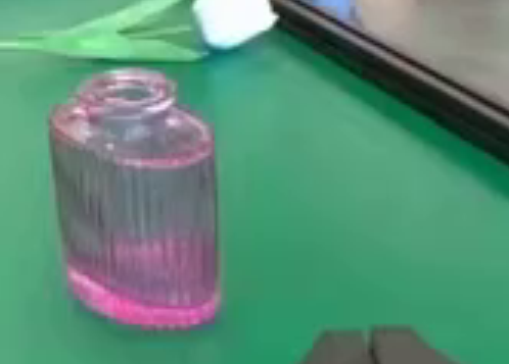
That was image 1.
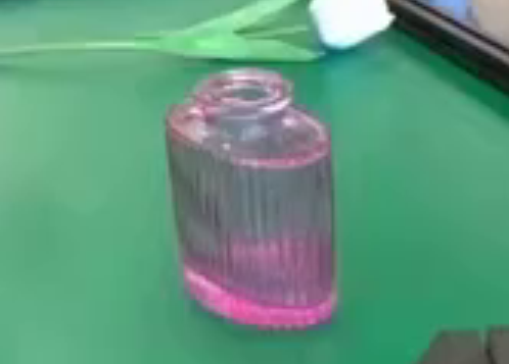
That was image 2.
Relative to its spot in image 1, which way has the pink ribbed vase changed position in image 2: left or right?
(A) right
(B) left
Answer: (A) right
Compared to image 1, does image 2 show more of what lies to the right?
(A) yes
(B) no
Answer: (B) no
